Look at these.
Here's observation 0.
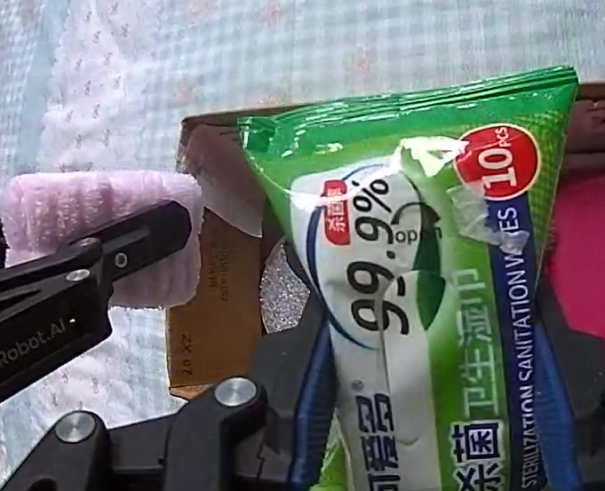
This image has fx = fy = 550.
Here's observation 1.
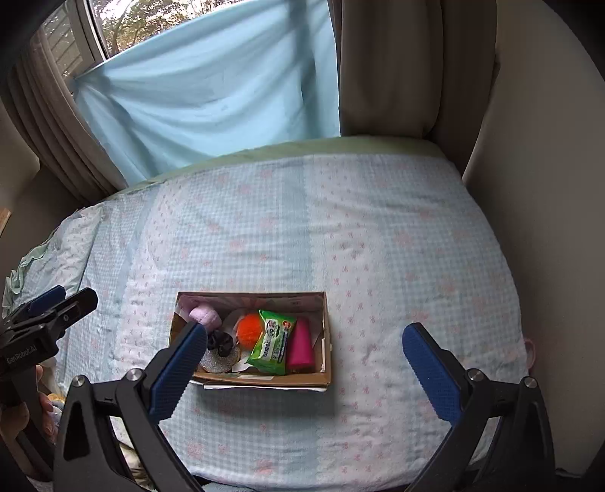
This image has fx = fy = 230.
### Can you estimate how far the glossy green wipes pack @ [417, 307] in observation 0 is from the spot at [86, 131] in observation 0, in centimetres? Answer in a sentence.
Going straight from the spot at [86, 131] in observation 0 to the glossy green wipes pack @ [417, 307] in observation 0 covers 52.6 centimetres.

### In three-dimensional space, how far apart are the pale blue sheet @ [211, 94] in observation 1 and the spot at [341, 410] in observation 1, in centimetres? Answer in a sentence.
The real-world distance between the pale blue sheet @ [211, 94] in observation 1 and the spot at [341, 410] in observation 1 is approximately 116.6 centimetres.

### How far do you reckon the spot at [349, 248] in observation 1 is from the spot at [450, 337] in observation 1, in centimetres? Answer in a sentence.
The distance of the spot at [349, 248] in observation 1 from the spot at [450, 337] in observation 1 is about 32.1 centimetres.

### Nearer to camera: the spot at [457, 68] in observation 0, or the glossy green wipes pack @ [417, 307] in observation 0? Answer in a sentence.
Checking the spot at [457, 68] in observation 0 against the glossy green wipes pack @ [417, 307] in observation 0, the one with less depth is the glossy green wipes pack @ [417, 307] in observation 0.

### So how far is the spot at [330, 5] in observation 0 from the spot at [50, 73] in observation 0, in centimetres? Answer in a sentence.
The real-world distance between the spot at [330, 5] in observation 0 and the spot at [50, 73] in observation 0 is approximately 38.5 centimetres.

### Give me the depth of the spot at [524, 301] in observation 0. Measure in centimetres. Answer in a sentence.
Relative to the camera, the spot at [524, 301] in observation 0 sits at a depth of 9.5 centimetres.

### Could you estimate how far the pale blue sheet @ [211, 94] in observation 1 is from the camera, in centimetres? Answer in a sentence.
The photo places the pale blue sheet @ [211, 94] in observation 1 at a depth of 75.7 centimetres.

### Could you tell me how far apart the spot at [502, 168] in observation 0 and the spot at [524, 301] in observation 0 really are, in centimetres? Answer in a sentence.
The direct distance between the spot at [502, 168] in observation 0 and the spot at [524, 301] in observation 0 works out to 2.6 centimetres.

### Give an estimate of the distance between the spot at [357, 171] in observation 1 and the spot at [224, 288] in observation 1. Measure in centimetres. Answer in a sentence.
The real-world distance between the spot at [357, 171] in observation 1 and the spot at [224, 288] in observation 1 is approximately 51.4 centimetres.

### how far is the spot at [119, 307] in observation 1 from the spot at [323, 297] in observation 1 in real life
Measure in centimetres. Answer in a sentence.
Between the spot at [323, 297] in observation 1 and the spot at [119, 307] in observation 1, the distance is 64.9 centimetres.

